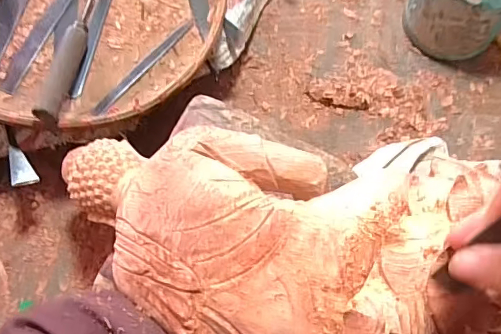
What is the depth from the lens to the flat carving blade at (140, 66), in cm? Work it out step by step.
Edge pixels: (94, 115), (191, 21)
Actual size parallel to the image plane ~ 12.5 cm
Apparent size = sqrt((191 - 94)**2 + (115 - 21)**2) = 135 px
Focal length ~ 460 px
Depth = focal length * actual size / apparent size = 460 * 12.5 / 135 = 42.6 cm
